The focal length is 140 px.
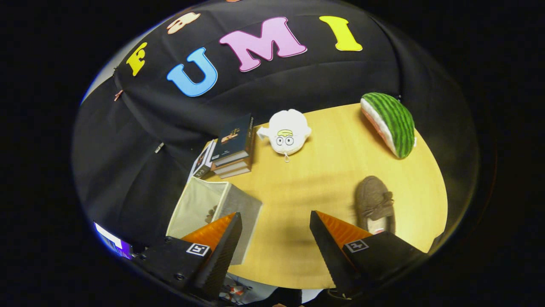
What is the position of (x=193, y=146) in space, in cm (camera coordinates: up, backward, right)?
(12.2, -107.5, -73.1)

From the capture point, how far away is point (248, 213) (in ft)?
1.201

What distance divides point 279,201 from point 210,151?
0.421m

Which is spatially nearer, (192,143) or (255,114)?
(255,114)

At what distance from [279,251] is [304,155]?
0.376 metres

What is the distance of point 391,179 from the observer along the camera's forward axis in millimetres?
292

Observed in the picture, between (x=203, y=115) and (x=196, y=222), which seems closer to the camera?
(x=196, y=222)

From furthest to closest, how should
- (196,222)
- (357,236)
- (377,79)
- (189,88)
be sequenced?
(189,88) > (377,79) > (196,222) > (357,236)

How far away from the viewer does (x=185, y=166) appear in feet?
3.739

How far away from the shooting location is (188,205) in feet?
1.216

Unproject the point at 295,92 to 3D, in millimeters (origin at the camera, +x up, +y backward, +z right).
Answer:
(416, -683, 105)

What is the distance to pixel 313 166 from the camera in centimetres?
45.2

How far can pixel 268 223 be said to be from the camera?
0.380 metres

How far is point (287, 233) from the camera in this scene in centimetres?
33.2

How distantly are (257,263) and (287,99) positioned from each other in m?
0.857

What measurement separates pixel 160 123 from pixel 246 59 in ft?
2.979

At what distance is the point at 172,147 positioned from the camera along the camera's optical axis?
1021 mm
